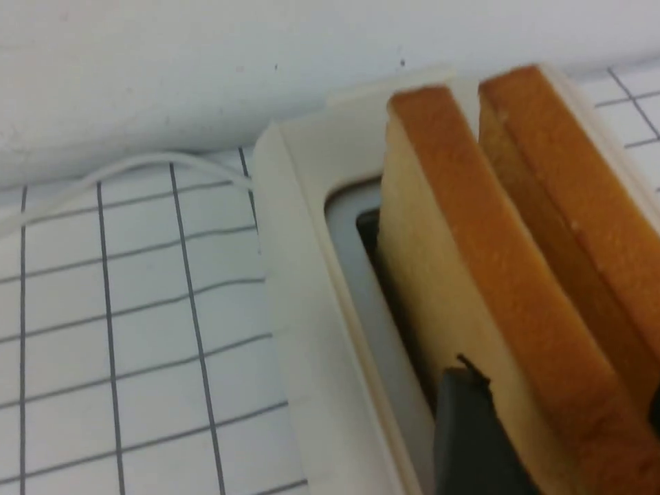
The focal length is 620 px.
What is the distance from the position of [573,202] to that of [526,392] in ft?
0.163

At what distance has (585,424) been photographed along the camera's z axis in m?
0.116

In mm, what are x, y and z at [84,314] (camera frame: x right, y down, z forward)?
(-145, 40, 366)

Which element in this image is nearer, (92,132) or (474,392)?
(474,392)

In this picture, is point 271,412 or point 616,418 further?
point 271,412

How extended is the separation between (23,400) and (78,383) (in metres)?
0.029

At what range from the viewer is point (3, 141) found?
42.6 centimetres

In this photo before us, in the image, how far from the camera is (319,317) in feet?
0.622

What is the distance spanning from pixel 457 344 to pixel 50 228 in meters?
0.330

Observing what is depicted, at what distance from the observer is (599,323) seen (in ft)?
0.463

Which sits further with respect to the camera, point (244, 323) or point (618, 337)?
point (244, 323)

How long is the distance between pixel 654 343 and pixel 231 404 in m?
0.249

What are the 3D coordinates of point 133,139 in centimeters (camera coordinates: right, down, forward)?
(-14.0, -7.7, 44.3)

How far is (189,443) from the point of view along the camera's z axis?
1.057 feet

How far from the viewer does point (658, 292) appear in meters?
0.130

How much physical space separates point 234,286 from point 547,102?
0.819 ft

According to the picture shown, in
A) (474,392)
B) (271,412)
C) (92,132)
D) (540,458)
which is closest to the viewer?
(474,392)

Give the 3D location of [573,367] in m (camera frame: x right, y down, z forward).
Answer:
(0.048, 0.024, 0.122)

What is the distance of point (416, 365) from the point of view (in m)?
0.181

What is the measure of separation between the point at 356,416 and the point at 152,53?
12.30 inches

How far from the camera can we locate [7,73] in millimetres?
388

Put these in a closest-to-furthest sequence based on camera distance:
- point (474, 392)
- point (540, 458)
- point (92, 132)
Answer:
point (474, 392) → point (540, 458) → point (92, 132)

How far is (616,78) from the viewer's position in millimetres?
483
